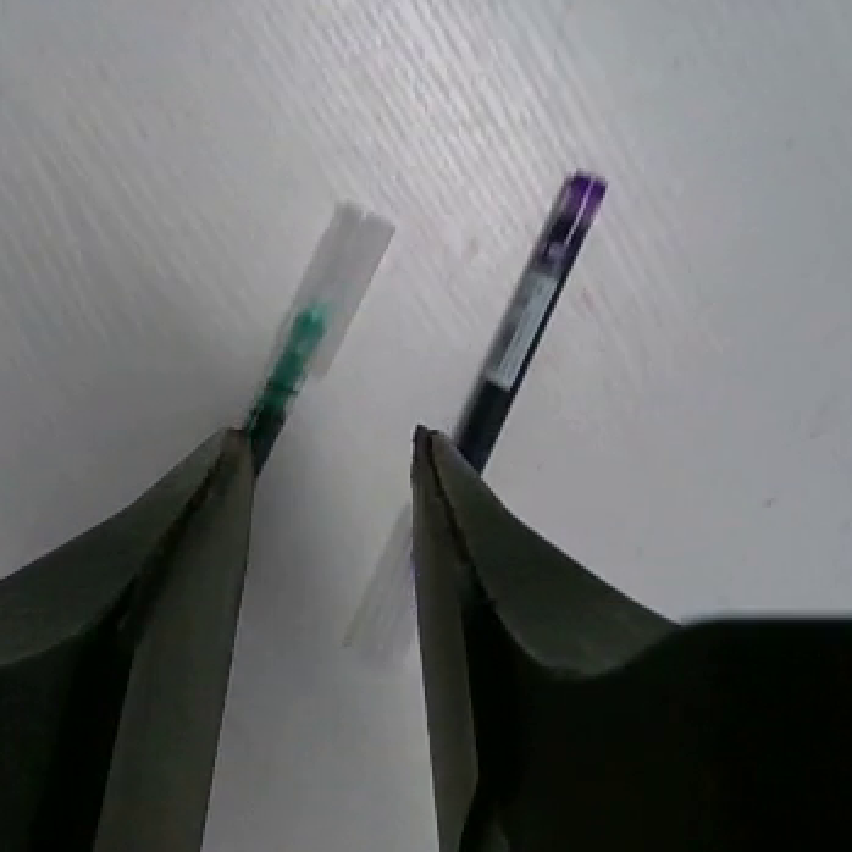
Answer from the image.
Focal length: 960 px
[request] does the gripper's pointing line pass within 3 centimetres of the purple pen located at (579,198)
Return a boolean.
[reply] False
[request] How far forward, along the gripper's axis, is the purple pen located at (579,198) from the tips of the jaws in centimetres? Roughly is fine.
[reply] About 10 centimetres.
